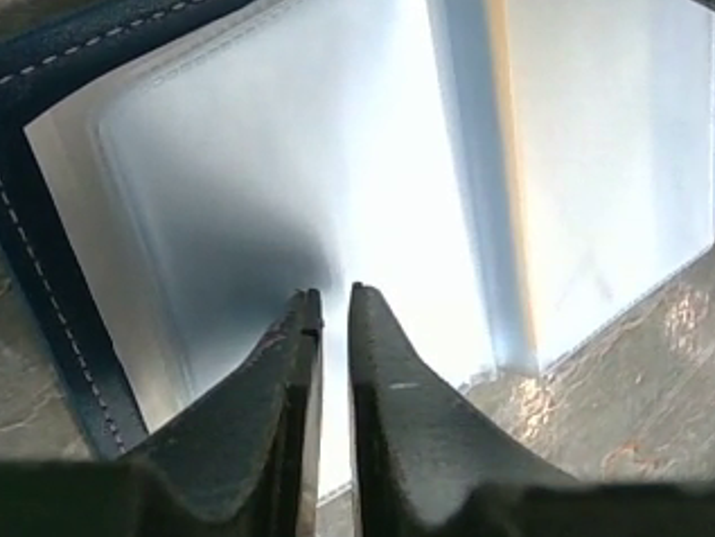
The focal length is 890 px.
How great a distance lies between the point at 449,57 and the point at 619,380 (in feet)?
0.39

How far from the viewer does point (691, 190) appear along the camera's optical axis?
190 mm

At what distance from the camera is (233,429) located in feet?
0.29

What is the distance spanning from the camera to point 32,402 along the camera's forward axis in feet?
0.44

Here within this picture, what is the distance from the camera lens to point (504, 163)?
15.3 cm

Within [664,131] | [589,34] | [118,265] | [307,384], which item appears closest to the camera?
[307,384]

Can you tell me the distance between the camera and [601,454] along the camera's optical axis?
241mm

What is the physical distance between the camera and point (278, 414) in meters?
0.09

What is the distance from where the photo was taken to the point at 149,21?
0.379ft

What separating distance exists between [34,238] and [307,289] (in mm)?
47

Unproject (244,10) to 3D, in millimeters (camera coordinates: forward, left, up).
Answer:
(122, 16, 36)

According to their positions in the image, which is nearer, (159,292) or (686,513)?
(686,513)

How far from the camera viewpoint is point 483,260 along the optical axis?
16.9 cm

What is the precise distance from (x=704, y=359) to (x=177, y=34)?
0.631 feet

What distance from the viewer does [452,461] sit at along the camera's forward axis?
0.08 m

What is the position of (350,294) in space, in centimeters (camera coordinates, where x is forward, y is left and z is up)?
(15.4, 0.1, -0.4)

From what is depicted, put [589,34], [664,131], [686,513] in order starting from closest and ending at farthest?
[686,513] < [589,34] < [664,131]

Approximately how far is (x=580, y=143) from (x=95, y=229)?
0.09 m

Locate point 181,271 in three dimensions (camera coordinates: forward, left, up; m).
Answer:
(0.132, 0.026, 0.000)

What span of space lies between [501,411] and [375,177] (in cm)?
8.1

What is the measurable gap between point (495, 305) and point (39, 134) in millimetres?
97

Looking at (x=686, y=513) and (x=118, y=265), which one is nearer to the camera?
(x=686, y=513)
